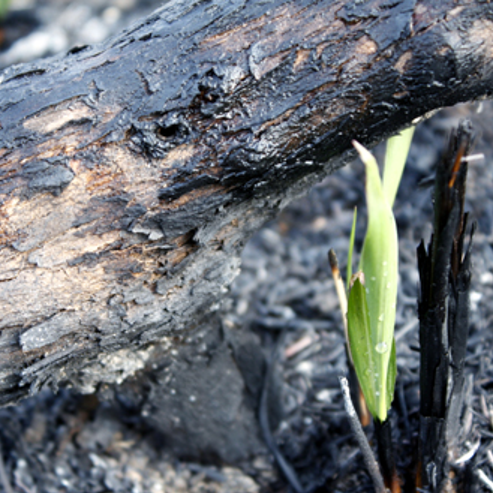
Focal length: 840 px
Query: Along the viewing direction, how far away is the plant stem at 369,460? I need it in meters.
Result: Approx. 0.263 meters.
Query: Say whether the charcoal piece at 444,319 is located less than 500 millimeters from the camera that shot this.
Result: Yes.
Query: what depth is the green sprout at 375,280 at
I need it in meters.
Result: Approx. 0.240 meters.
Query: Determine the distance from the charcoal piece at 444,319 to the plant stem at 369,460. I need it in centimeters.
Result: Approx. 5.1 centimeters.
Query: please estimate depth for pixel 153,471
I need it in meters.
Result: Approx. 0.332 meters.
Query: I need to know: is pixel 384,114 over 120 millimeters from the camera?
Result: Yes.
